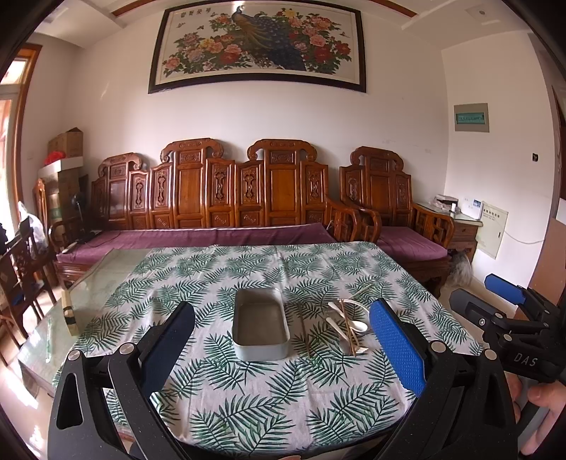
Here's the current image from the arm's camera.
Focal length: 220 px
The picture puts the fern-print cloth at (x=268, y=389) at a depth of 1.1 ft.
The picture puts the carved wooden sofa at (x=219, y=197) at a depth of 5.1 ft.
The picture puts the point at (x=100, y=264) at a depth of 2.4 ft.
